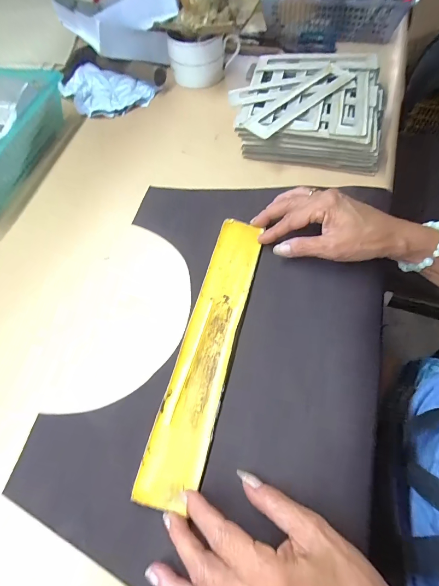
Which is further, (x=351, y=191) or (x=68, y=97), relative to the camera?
(x=68, y=97)

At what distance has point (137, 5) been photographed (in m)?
0.458

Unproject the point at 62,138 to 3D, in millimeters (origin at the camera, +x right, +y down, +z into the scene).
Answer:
(-224, -221, 438)

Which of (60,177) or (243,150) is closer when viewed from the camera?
(243,150)

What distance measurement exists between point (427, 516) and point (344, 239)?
0.265 metres

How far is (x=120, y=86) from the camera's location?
1.583ft

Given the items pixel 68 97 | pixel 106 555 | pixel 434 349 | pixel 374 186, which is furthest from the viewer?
pixel 434 349

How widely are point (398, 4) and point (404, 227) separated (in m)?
0.407

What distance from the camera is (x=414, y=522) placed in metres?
0.284

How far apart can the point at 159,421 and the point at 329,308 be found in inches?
7.93

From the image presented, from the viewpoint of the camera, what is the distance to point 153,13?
463 mm

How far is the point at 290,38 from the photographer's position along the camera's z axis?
52.0cm

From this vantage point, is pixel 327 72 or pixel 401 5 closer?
pixel 327 72

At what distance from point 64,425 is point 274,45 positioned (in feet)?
2.082

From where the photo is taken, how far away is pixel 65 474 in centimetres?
23.8

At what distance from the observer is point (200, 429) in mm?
243

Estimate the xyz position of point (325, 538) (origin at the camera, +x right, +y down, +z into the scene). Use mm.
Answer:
(63, 146, 180)

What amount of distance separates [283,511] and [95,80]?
0.579 metres

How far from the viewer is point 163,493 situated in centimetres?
22.1

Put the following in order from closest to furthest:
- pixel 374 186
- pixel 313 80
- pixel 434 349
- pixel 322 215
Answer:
1. pixel 322 215
2. pixel 374 186
3. pixel 313 80
4. pixel 434 349

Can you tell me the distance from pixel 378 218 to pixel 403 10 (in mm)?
415

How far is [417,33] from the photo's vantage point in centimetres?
119.6

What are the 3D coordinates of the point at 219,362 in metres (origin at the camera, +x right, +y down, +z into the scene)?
(0.000, 0.062, 0.269)
